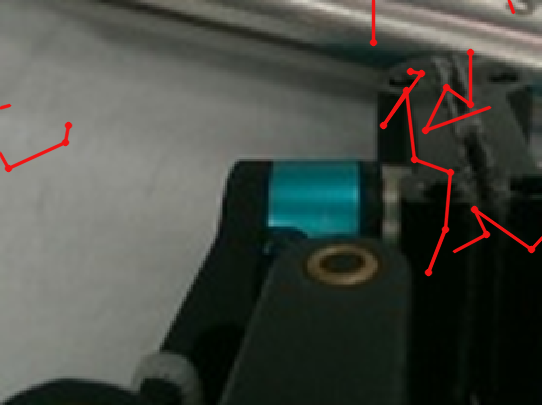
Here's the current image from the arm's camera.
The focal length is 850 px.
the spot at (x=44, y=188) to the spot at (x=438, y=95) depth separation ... 0.026 meters
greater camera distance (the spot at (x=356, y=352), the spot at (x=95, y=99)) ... The spot at (x=95, y=99)
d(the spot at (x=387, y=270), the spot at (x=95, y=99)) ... 0.063 meters
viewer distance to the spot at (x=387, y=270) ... 0.067 meters
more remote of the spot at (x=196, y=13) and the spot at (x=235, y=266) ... The spot at (x=196, y=13)
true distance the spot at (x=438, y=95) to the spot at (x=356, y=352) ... 0.037 meters
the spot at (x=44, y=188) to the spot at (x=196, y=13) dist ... 0.030 meters
